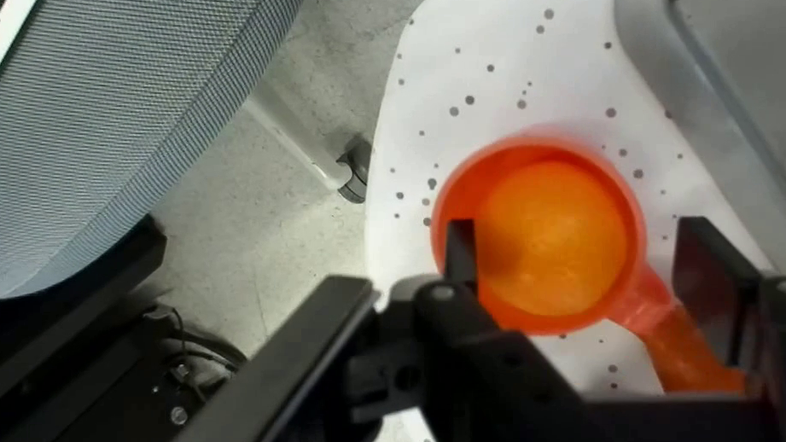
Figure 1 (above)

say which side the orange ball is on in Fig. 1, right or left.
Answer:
Right
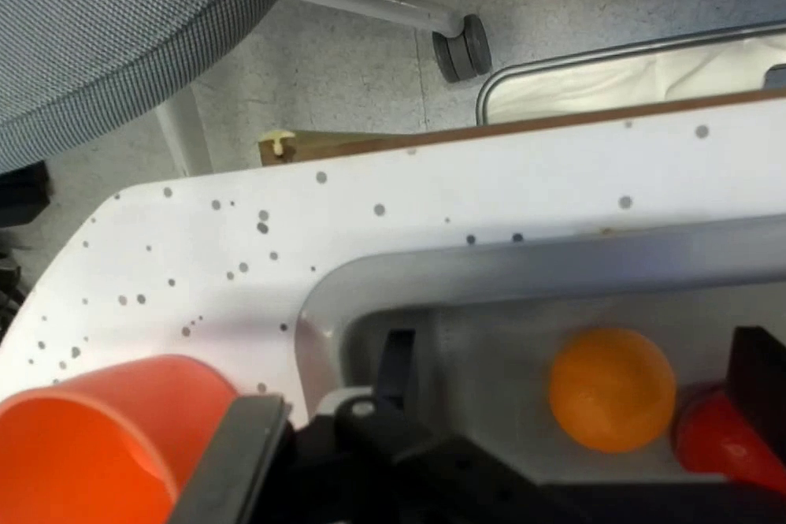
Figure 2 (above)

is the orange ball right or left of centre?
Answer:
Right
